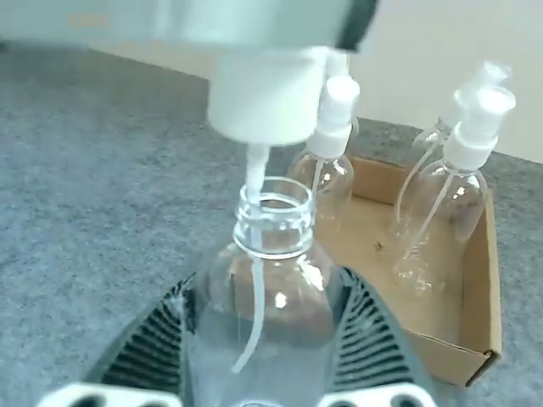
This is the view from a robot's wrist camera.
| distance camera to the spot at (x=26, y=297) | 25.6cm. |
| distance camera to the spot at (x=501, y=50) | 37.2cm. |
| distance camera to the spot at (x=512, y=87) | 38.5cm. |
